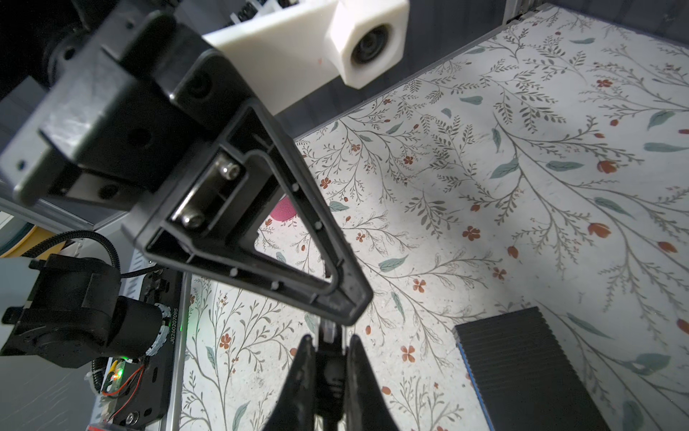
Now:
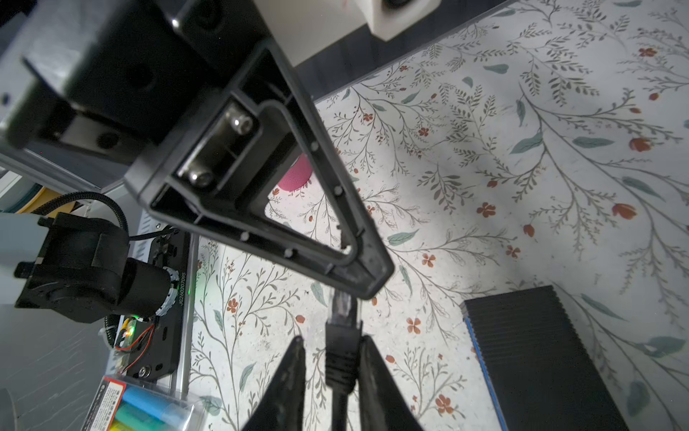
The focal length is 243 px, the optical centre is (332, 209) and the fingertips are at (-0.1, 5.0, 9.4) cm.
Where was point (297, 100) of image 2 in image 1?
[278, 148]
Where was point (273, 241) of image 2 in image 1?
[261, 275]
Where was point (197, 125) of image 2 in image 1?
[189, 174]
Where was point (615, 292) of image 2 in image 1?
[598, 310]
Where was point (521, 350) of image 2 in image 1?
[514, 375]
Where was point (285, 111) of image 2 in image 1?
[268, 158]
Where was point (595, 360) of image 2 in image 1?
[586, 381]
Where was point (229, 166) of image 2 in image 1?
[219, 208]
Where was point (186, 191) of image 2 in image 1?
[179, 233]
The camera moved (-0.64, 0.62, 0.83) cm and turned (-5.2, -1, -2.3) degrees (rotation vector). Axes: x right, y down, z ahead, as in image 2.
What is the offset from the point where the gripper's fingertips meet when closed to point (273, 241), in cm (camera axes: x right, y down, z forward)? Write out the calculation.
In image 1: (261, 275)
Lens distortion: small, but non-square pixels can throw off triangulation
Depth: about 8.5 cm
Right of the camera = (x - centre x) * depth / focal length = (273 - 332) * 8.5 / 243 = -2.1 cm
Down from the camera = (y - centre y) * depth / focal length = (241 - 209) * 8.5 / 243 = 1.1 cm
Offset = (right, down, depth) - fingertips = (-2.1, 1.1, 8.5) - (-0.1, 5.0, 9.4) = (-2.0, -3.9, -0.9) cm
Between the fingers? no
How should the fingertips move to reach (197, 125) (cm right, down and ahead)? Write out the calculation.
In image 1: (189, 174)
Lens distortion: small, but non-square pixels can throw off triangulation
Depth: about 7.5 cm
Right of the camera: about -4.2 cm
Down from the camera: about -2.4 cm
Offset = (right, down, depth) - fingertips = (-4.2, -2.4, 7.5) - (-0.1, 5.0, 9.4) = (-4.1, -7.4, -1.9) cm
Between the fingers? no
